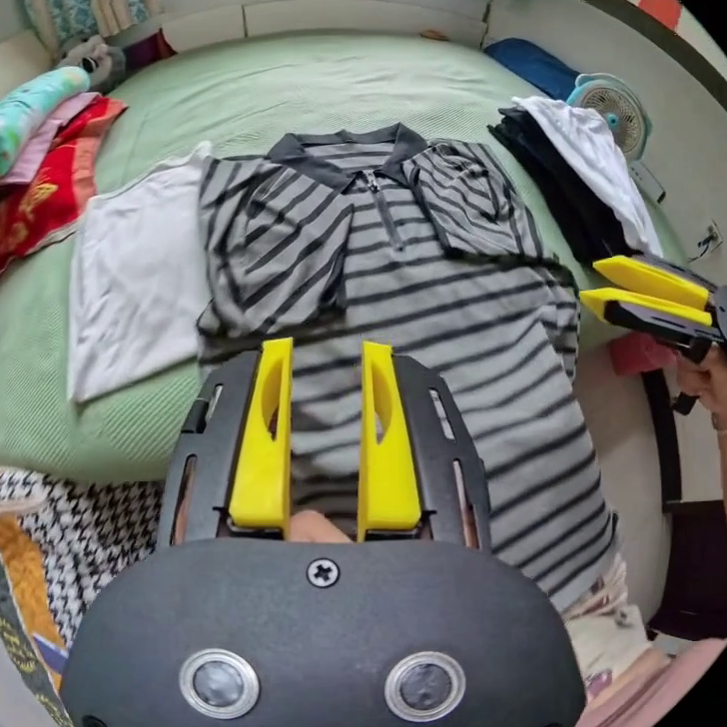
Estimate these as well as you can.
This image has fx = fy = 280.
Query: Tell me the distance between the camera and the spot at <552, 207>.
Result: It's 45.9cm away.
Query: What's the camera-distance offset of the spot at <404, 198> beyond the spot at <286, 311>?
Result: Depth difference is 7.9cm.
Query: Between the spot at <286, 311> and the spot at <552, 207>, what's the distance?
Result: Around 56.9cm.
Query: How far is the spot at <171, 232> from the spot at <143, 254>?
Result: I'd say 5.7cm.
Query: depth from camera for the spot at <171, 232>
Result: 34.1cm or so.
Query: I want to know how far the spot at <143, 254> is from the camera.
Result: Around 32.8cm.
